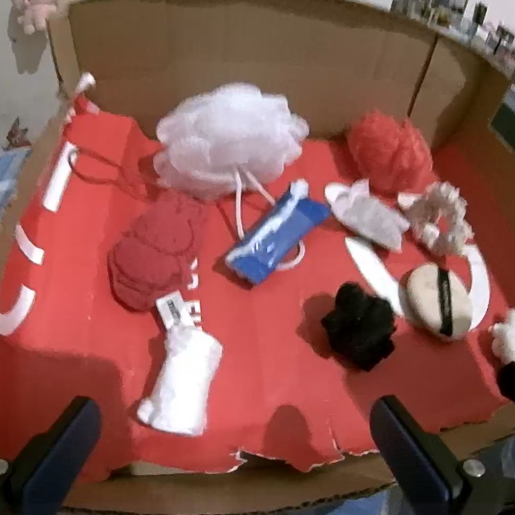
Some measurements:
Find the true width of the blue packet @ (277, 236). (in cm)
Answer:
2.5 centimetres
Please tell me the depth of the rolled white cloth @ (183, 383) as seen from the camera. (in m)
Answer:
0.135 metres
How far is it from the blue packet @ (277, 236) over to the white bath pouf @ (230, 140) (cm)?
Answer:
6.1 centimetres
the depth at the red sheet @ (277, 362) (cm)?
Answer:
16.5 centimetres
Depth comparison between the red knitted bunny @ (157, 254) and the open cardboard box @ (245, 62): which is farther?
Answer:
the open cardboard box
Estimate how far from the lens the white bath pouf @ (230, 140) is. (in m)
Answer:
0.168 metres
